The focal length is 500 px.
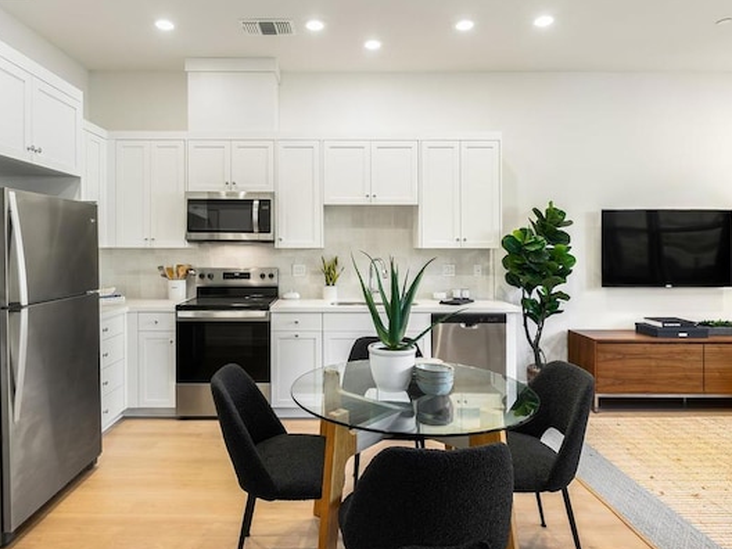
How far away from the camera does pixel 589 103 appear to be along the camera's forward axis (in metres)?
4.52

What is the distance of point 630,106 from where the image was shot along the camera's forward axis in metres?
4.50

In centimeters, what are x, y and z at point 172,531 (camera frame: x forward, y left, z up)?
(250, 94, -125)

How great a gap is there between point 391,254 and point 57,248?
103 inches

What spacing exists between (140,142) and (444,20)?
265 cm

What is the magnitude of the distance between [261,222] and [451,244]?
162 cm

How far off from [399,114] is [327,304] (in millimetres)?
1883

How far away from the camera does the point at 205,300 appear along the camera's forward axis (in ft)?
14.1

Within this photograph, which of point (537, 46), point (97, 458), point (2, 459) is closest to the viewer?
point (2, 459)

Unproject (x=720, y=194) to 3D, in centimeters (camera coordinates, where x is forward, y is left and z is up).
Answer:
(448, -331, 74)

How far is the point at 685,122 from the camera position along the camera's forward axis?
4.48 meters

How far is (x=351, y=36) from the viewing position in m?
3.83

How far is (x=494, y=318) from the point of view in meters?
3.93

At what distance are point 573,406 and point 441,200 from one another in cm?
245

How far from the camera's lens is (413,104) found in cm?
456

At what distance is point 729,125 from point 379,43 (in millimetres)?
3355

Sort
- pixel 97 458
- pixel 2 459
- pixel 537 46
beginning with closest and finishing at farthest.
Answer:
pixel 2 459, pixel 97 458, pixel 537 46

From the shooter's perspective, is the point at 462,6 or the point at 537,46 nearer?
the point at 462,6

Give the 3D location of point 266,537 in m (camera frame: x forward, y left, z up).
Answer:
(2.43, 0.47, -1.25)

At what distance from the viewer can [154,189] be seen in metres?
4.28

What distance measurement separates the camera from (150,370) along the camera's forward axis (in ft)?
13.3

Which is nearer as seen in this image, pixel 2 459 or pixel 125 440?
pixel 2 459

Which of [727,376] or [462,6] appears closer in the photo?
[462,6]
